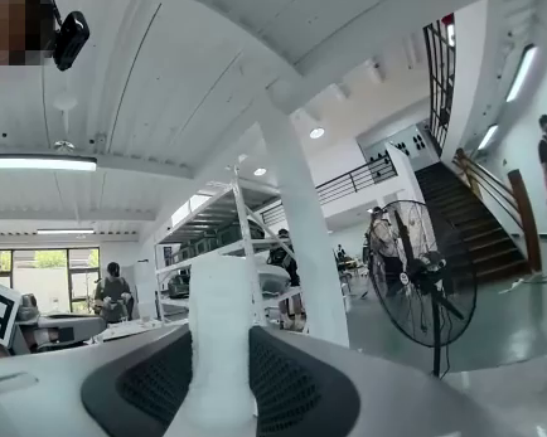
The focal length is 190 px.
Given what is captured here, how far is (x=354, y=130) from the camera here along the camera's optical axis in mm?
5781

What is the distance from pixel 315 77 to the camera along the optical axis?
1.436 m

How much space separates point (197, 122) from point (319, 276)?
6.230 feet

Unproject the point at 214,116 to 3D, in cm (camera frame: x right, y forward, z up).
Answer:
(-57.7, 184.0, 109.9)

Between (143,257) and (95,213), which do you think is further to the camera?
(143,257)

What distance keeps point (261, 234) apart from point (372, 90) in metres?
6.069

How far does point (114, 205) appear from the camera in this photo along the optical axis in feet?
9.413

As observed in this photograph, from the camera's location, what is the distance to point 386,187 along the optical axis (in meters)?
5.562

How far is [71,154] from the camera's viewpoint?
4.441ft

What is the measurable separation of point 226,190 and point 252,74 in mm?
1118

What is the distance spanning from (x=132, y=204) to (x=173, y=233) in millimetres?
1986

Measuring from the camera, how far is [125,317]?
1880 mm

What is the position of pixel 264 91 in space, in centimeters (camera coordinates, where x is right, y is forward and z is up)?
(-4.3, 169.4, 123.2)

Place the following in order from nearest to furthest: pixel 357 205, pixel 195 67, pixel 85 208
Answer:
pixel 195 67, pixel 85 208, pixel 357 205

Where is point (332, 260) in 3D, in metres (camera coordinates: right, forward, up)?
(0.454, 1.452, -0.310)

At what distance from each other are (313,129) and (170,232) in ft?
18.618

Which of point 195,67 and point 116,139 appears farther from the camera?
point 116,139

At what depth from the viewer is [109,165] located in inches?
66.24

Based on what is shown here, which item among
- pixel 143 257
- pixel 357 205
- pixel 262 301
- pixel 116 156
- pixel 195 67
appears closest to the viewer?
pixel 262 301

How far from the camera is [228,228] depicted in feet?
4.686

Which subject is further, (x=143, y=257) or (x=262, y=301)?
(x=143, y=257)

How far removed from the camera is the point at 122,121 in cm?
140.7

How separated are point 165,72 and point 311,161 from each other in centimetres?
647.0
